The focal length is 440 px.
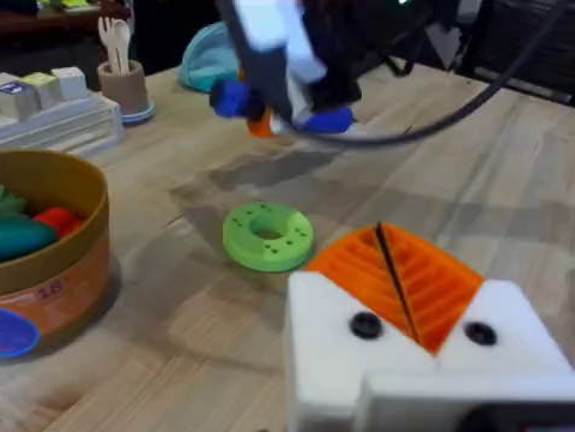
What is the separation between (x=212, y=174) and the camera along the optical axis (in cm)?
52.0

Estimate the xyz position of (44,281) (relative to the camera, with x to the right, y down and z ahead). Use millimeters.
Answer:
(-150, 40, 263)

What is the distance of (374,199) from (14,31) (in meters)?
1.24

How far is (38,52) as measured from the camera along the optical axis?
2931mm

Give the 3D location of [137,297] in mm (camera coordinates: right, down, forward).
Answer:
(-125, 67, 357)

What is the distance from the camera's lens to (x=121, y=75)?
1.828 feet

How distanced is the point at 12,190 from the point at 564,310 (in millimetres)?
491

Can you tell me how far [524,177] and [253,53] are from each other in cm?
48.9

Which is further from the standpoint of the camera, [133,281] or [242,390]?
[133,281]

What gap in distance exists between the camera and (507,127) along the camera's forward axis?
0.73 m

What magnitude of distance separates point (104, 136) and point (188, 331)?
316 millimetres

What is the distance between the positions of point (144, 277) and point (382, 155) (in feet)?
1.22

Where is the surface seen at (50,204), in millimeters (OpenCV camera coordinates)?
(-199, -10, 358)

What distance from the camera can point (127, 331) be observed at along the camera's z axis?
0.33 metres

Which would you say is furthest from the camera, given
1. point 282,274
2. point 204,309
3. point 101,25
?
point 101,25

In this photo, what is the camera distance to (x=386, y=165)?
58.8 cm

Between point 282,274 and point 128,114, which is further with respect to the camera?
point 128,114

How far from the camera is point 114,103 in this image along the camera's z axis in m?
0.53

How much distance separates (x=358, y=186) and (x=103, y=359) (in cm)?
34.5

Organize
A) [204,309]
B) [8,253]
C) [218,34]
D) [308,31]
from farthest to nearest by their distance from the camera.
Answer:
1. [218,34]
2. [204,309]
3. [308,31]
4. [8,253]

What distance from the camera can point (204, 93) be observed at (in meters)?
0.71

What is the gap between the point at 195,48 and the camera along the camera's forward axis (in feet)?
2.21
